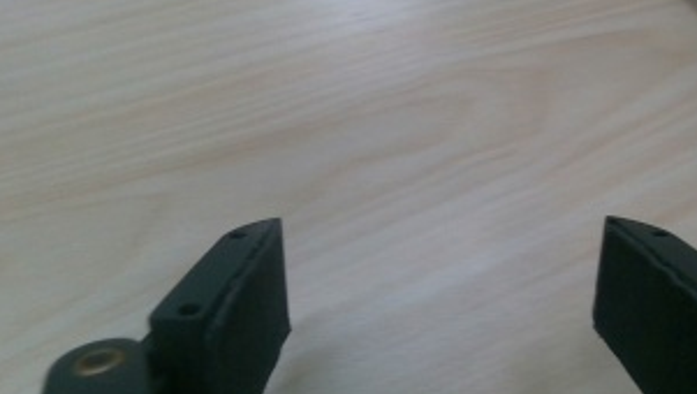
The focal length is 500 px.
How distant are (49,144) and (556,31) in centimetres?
16.9

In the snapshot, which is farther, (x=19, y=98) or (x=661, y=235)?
(x=19, y=98)

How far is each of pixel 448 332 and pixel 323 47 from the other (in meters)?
0.104

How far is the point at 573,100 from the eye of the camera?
0.526ft

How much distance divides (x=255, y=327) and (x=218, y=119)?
0.302ft

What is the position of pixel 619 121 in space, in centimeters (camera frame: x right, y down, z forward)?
(8.7, -2.4, 15.6)

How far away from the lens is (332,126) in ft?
0.515

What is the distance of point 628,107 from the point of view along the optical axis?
158mm

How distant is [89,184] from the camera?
0.148 meters

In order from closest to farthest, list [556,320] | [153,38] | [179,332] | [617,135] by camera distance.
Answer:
[179,332] → [556,320] → [617,135] → [153,38]

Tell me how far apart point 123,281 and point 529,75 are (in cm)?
13.8

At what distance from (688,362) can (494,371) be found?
0.186 feet

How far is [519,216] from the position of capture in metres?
0.140

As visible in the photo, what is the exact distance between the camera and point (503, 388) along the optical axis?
0.383ft

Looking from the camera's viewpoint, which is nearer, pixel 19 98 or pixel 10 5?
pixel 19 98

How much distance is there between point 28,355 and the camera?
12.5 cm

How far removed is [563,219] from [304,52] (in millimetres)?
99

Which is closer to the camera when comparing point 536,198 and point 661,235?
point 661,235

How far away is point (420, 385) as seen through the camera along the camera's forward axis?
0.118m

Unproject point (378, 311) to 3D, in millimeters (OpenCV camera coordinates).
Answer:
(8, 29, 127)

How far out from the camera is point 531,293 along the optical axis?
5.05 inches

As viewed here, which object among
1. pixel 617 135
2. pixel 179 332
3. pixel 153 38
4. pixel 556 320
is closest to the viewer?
pixel 179 332

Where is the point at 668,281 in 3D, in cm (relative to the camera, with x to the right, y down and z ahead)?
(4.9, 1.3, 7.2)
